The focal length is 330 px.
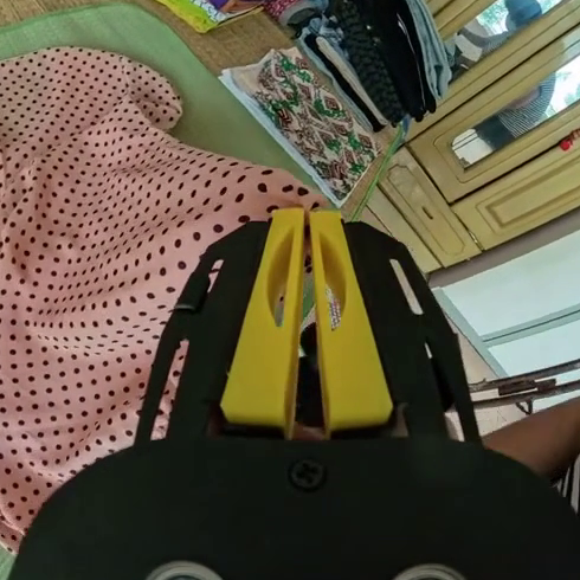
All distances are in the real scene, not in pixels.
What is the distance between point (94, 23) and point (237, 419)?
688 mm

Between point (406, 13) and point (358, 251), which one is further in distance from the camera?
point (406, 13)

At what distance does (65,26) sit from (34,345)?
513mm

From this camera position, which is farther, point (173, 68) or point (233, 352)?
point (173, 68)

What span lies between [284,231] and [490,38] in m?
1.515

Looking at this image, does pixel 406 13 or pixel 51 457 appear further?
pixel 406 13

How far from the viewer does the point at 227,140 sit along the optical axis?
0.535 m

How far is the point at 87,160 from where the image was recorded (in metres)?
0.365

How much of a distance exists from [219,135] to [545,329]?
7.569ft

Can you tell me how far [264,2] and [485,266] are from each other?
63.93 inches

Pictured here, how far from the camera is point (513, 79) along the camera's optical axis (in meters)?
0.988

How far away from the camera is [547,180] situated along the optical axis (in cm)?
119.7

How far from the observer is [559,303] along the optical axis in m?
1.678

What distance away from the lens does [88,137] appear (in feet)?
1.214

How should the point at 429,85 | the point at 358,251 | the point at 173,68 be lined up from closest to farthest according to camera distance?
the point at 358,251 < the point at 173,68 < the point at 429,85

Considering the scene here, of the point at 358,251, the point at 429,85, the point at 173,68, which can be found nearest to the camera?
the point at 358,251

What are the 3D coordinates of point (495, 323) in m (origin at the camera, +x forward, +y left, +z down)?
(1.909, -1.301, 0.262)

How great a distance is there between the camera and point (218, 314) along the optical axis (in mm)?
85

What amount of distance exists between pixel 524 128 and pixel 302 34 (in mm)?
1061

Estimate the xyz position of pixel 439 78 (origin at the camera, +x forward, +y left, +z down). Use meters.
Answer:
(0.722, -0.408, -0.557)

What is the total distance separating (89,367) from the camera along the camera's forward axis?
316 mm

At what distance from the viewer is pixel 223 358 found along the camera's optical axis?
0.253 ft

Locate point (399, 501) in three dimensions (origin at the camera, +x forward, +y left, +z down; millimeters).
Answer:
(49, -17, 36)
